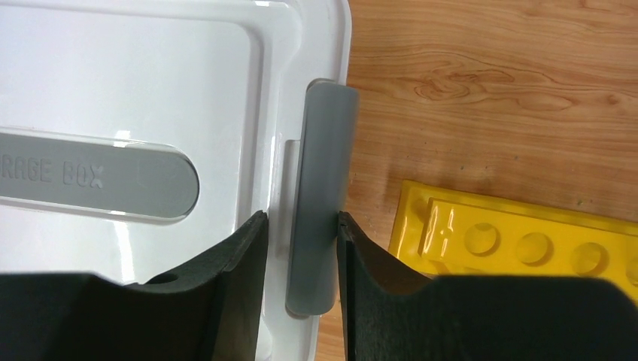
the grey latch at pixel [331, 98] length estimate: 10cm
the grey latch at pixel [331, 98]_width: 2cm
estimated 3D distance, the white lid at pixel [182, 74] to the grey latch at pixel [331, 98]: 7cm
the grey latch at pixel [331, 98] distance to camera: 14cm
